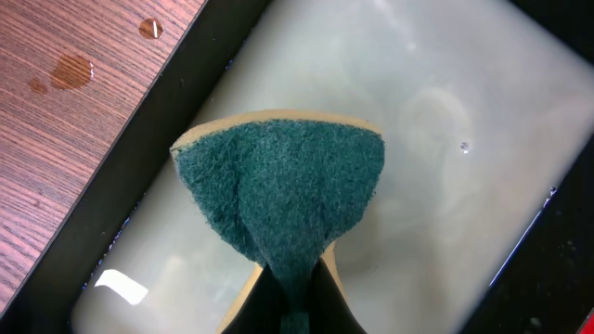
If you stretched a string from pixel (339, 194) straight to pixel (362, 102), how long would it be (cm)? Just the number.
8.1
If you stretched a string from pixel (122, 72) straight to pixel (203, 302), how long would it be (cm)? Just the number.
11.8
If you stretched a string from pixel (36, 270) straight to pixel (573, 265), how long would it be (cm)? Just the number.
21.3
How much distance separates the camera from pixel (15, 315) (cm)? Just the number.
11.2
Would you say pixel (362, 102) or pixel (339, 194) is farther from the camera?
pixel (362, 102)
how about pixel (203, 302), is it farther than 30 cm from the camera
No
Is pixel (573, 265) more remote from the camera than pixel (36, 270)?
Yes
